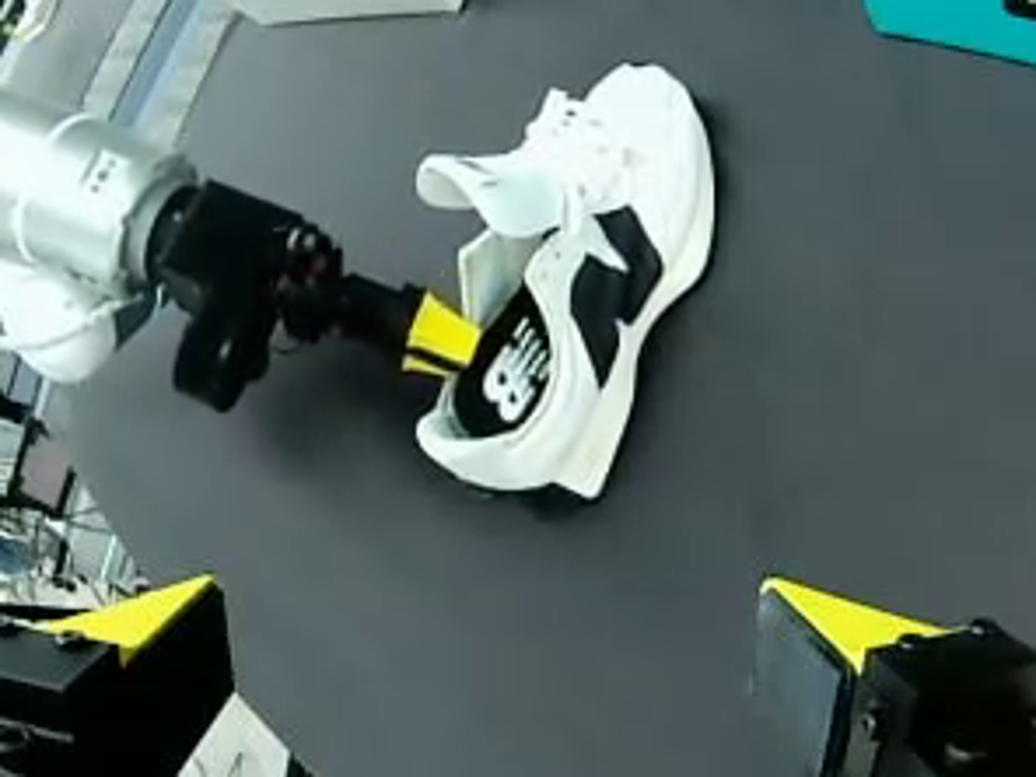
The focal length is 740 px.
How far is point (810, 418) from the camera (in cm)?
39.0
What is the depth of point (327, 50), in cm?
77.8
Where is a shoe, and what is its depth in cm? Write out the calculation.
Position in the image: (593, 208)
Opposite edges: (565, 99), (565, 488)
Size in pixels = 488 - 99 = 389 px
Actual size ~ 24.1 cm
Depth = focal length * actual size / size in pixels = 740 * 24.1 / 389 = 45.8 cm
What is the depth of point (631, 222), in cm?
42.5
